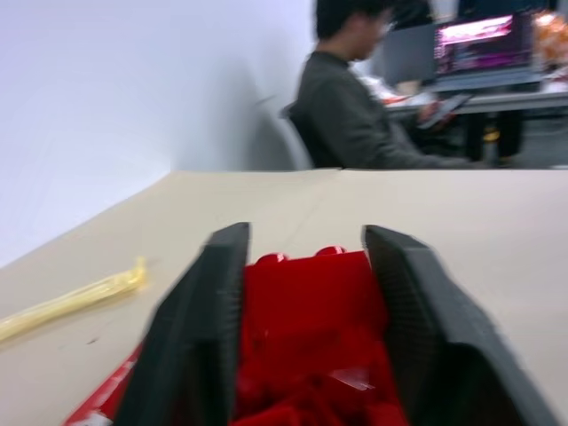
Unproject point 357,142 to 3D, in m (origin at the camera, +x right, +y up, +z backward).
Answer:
(0.178, 0.174, -0.839)

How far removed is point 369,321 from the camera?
7.9 centimetres

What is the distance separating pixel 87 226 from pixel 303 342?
0.64 m

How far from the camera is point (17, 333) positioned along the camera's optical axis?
14.24 inches

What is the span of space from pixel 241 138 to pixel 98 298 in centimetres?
65.0

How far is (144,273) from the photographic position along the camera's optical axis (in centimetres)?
41.9

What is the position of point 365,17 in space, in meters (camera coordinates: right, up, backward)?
(0.214, 0.514, -0.899)

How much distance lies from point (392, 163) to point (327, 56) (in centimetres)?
34.3

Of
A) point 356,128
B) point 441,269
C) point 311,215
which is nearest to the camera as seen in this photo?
point 441,269

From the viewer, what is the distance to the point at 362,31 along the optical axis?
3.007 ft

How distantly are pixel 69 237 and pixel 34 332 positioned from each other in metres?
0.27

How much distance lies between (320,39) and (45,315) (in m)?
0.90

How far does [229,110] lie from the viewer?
910mm

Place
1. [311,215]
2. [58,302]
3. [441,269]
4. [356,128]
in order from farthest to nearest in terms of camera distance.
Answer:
[356,128]
[311,215]
[58,302]
[441,269]

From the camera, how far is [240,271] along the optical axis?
0.08 metres

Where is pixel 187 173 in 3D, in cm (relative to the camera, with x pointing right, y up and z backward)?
(-22.1, 9.6, -81.4)

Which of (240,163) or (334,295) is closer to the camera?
(334,295)

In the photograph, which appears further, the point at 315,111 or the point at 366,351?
the point at 315,111

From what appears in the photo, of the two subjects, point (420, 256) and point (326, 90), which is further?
point (326, 90)

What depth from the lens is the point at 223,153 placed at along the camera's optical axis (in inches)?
35.31

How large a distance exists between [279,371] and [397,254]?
4.2 cm

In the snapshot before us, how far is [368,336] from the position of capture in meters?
0.08

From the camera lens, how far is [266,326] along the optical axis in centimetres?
8.1
